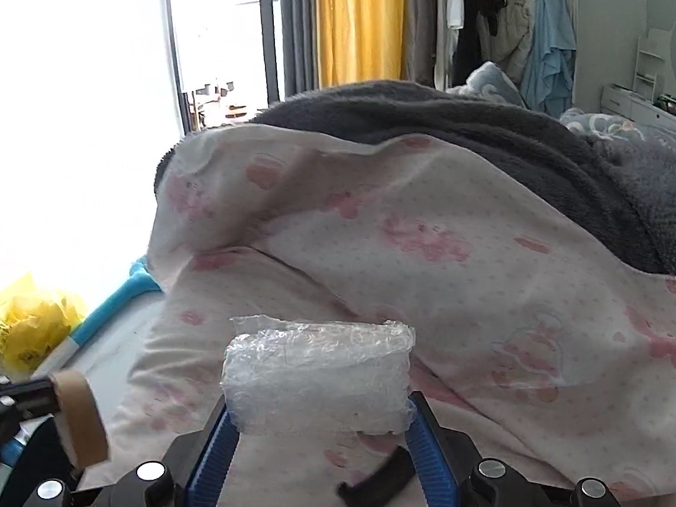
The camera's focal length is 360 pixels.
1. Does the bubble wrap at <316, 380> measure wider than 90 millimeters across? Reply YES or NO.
NO
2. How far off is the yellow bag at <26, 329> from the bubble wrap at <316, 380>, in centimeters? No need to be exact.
My estimate is 102 centimeters.
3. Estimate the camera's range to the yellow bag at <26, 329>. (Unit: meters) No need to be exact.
0.75 meters from the camera.
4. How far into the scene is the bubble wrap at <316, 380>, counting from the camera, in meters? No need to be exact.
Roughly 0.10 meters.
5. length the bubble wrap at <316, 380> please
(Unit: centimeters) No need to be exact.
About 6 centimeters, I think.
